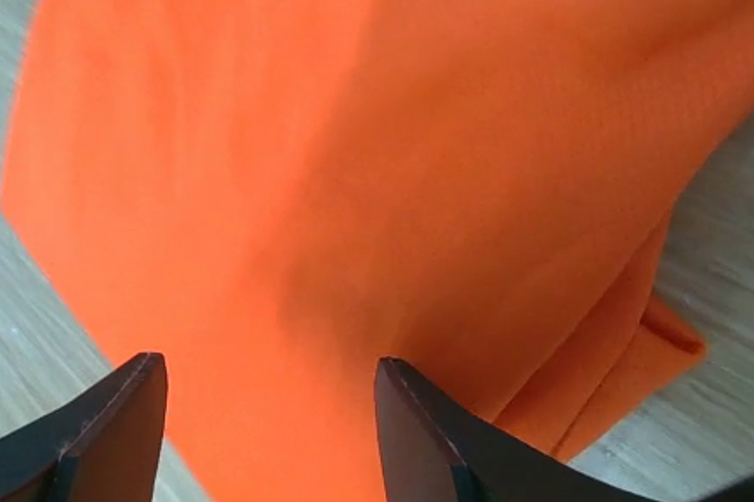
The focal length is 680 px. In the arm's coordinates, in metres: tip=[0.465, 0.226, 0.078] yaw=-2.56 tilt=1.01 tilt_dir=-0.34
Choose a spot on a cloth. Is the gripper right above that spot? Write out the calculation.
Cloth: pixel (343, 120)
Where the gripper would land: (344, 351)
Gap right in the image ≈ 0.003 m
Gap up in the image ≈ 0.055 m
Image right, in the arm's axes = (cos(yaw), sin(yaw)) = (cos(-2.56), sin(-2.56)) = (-0.836, -0.549)
Image up, in the arm's axes = (-sin(yaw), cos(yaw)) = (0.549, -0.836)
Move = gap right × image right + gap up × image up = 0.003 × (-0.836, -0.549) + 0.055 × (0.549, -0.836) = (0.028, -0.048) m
Target = tip + move = (0.465, 0.226) + (0.028, -0.048) = (0.493, 0.178) m
Distance to move = √(0.028² + (-0.048)²) = 0.056 m
Lined up (within 0.02 m)? 0.056 ≥ 0.02, so no
